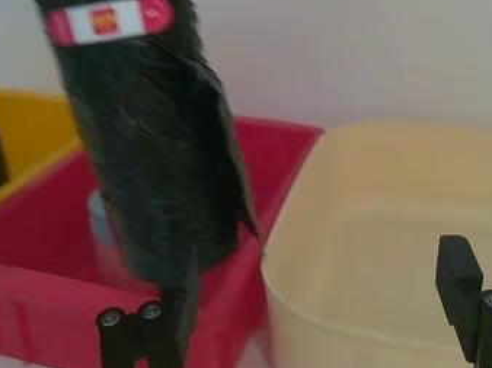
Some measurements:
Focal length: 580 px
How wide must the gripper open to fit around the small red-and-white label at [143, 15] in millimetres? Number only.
10

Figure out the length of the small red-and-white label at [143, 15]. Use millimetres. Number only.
36

